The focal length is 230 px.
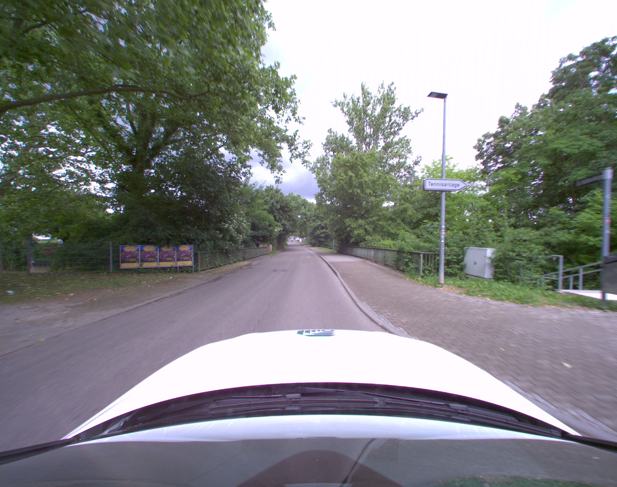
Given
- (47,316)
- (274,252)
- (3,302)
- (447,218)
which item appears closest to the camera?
(47,316)

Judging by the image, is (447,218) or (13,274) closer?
(13,274)

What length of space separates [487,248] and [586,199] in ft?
28.8

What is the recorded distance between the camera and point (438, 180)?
7343 mm

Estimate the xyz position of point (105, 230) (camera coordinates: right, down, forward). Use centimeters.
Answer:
(-1000, -58, 1113)

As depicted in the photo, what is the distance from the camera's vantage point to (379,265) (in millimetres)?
13433

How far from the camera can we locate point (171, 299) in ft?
21.4

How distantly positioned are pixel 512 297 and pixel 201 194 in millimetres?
11419

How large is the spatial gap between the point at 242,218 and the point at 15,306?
11.3 metres

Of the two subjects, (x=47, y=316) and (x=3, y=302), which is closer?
(x=47, y=316)

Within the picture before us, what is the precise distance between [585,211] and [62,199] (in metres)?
24.4

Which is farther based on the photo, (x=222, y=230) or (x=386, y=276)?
(x=222, y=230)

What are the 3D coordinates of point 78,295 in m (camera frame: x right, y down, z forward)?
(-6.73, 1.53, 6.63)

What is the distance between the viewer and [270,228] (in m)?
28.6

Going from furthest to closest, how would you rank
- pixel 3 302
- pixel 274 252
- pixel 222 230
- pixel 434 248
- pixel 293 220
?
1. pixel 293 220
2. pixel 274 252
3. pixel 222 230
4. pixel 434 248
5. pixel 3 302

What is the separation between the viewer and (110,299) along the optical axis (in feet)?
20.8

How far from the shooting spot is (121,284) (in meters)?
8.16

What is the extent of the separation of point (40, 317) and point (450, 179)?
11040mm

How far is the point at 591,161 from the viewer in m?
11.7

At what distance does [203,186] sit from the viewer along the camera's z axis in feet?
31.1

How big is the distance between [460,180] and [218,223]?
11954 mm

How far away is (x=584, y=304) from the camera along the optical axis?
16.3 ft

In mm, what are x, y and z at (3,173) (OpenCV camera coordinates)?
(-21395, -4695, 15950)
